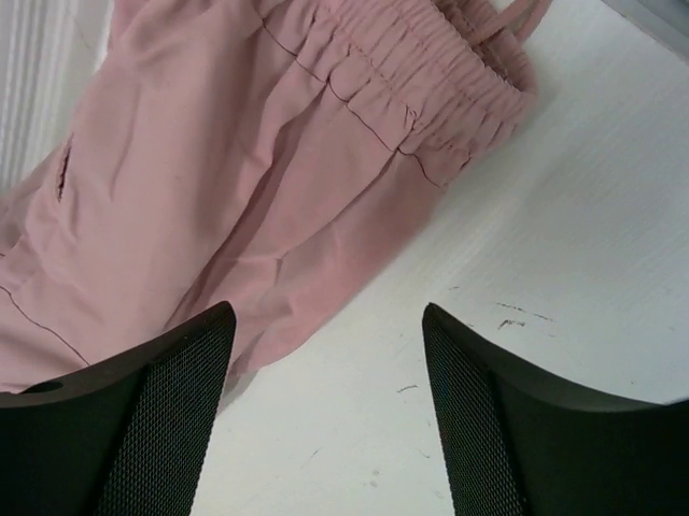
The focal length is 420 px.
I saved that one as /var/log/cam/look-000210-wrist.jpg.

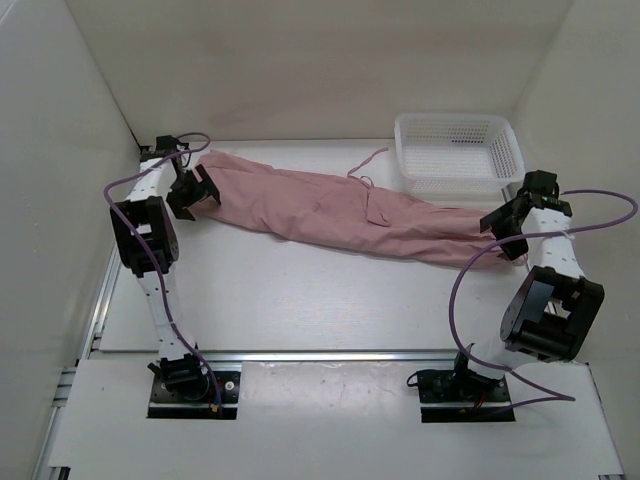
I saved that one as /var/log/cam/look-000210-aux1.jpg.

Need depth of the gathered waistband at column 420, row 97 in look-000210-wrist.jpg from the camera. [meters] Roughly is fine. 0.15
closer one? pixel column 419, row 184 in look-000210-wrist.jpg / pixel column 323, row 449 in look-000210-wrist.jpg pixel column 419, row 184 in look-000210-wrist.jpg
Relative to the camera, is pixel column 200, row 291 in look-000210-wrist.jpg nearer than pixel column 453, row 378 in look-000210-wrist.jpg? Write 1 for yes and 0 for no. 0
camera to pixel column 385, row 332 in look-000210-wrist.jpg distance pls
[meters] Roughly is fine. 0.27
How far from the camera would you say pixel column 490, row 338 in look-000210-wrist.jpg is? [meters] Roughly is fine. 0.26
